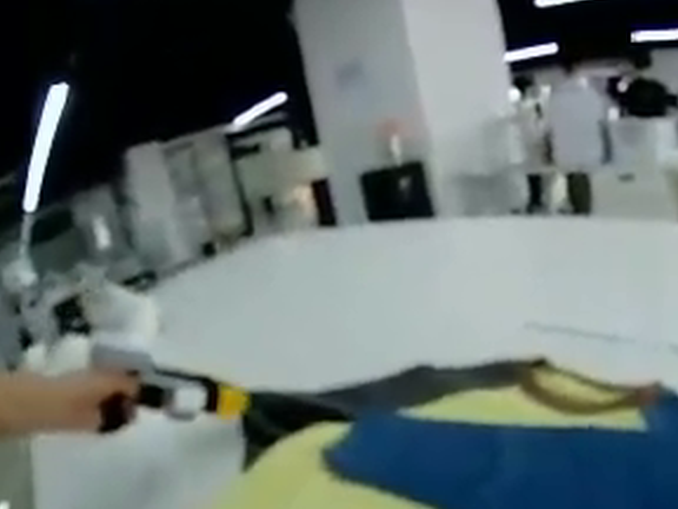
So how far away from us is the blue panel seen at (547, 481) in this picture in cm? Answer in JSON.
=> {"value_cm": 26.5}
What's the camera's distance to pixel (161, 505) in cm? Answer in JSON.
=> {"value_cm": 39.8}
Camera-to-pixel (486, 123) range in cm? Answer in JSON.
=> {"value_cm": 280.8}
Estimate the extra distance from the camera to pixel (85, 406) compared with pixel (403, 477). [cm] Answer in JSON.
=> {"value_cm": 8.7}
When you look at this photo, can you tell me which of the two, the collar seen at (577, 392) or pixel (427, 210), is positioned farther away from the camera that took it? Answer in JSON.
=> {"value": "pixel (427, 210)"}
